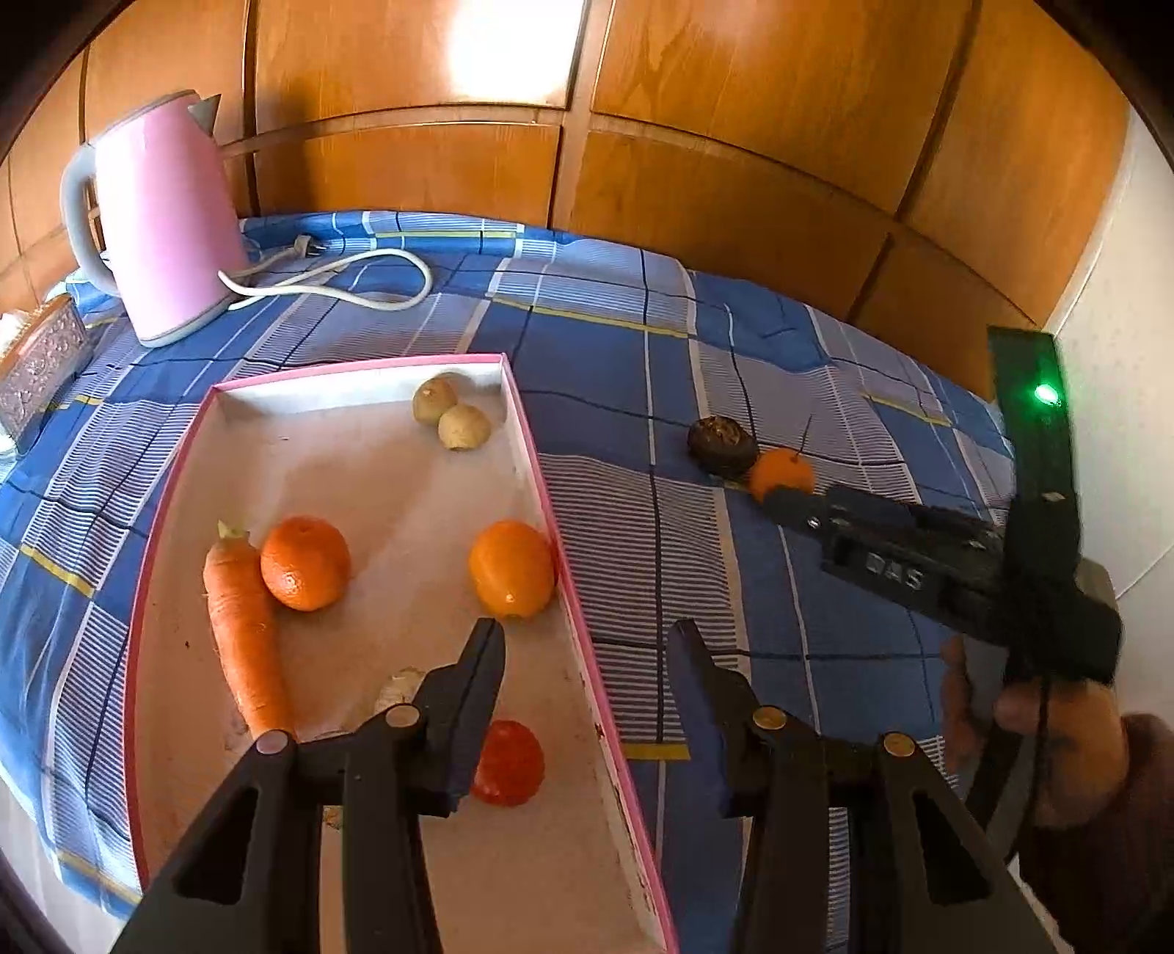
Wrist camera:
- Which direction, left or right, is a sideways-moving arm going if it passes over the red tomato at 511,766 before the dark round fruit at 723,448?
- Right.
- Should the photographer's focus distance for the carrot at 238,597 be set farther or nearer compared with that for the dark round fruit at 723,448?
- Nearer.
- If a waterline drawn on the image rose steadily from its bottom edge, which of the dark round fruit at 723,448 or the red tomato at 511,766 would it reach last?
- The dark round fruit.
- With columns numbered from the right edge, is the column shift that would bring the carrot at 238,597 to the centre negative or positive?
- Negative.
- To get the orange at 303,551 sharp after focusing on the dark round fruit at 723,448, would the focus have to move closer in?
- Yes.
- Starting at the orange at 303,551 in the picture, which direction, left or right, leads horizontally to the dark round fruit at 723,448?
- Right.
